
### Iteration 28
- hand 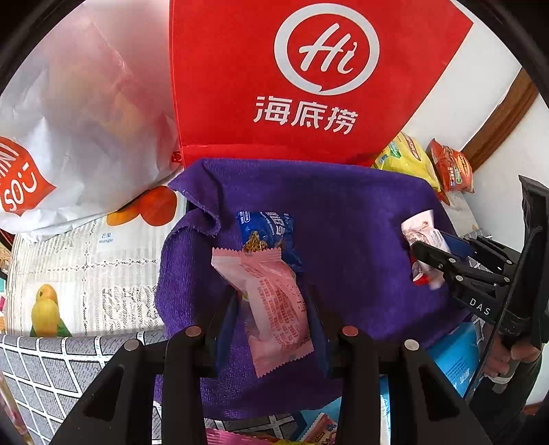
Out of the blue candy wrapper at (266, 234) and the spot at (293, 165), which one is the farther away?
the spot at (293, 165)
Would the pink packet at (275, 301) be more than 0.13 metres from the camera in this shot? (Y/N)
N
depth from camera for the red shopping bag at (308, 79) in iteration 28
approx. 0.126 metres

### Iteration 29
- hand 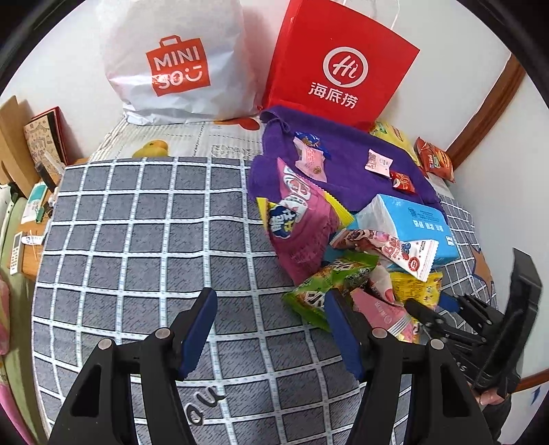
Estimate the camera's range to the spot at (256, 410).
approx. 0.129 metres
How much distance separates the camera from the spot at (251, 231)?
approx. 0.221 metres
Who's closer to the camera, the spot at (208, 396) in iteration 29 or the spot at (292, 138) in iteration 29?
the spot at (208, 396) in iteration 29

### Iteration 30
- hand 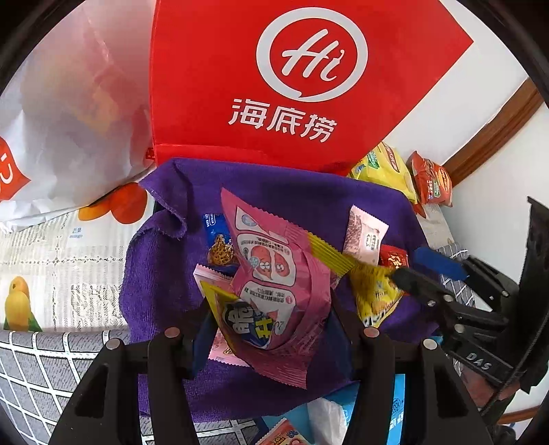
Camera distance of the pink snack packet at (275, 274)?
approx. 0.091 metres
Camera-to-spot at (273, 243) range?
approx. 0.095 metres
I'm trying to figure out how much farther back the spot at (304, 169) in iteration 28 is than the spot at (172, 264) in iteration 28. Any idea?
approx. 0.075 metres
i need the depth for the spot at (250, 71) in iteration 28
approx. 0.115 metres
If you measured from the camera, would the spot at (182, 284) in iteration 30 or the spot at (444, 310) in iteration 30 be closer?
the spot at (444, 310) in iteration 30
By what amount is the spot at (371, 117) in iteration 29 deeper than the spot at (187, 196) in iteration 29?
approx. 0.124 metres
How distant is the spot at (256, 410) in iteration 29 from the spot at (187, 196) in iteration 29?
approx. 0.223 metres
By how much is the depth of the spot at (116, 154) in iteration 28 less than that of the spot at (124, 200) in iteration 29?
0.066 metres
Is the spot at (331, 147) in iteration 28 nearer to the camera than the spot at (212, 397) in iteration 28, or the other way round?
the spot at (212, 397) in iteration 28
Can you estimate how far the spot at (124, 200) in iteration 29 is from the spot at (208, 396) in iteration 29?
approx. 0.215 metres
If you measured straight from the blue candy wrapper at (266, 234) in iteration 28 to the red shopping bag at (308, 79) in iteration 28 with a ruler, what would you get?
approx. 0.134 metres
